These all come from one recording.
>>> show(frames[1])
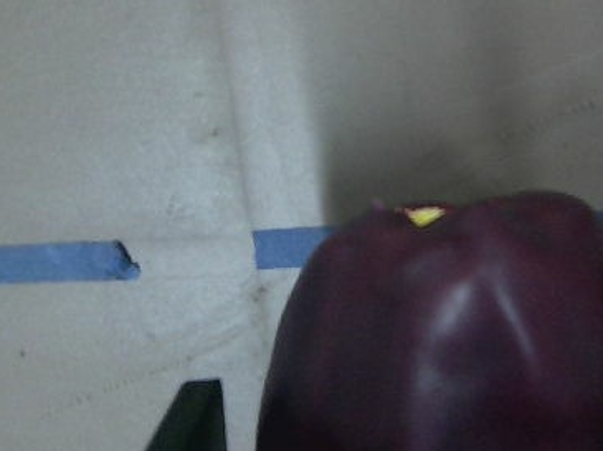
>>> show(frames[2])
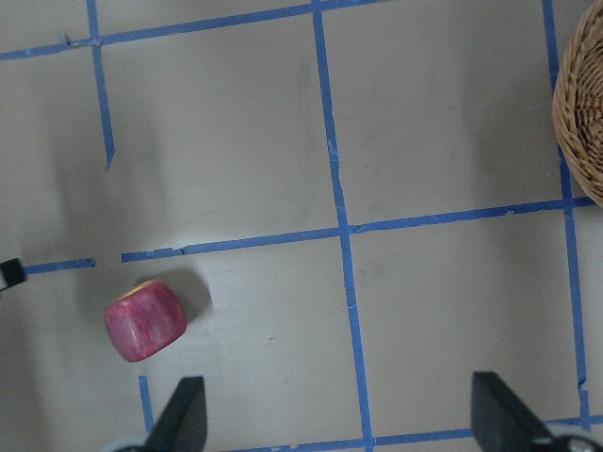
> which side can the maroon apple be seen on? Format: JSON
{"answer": "left"}
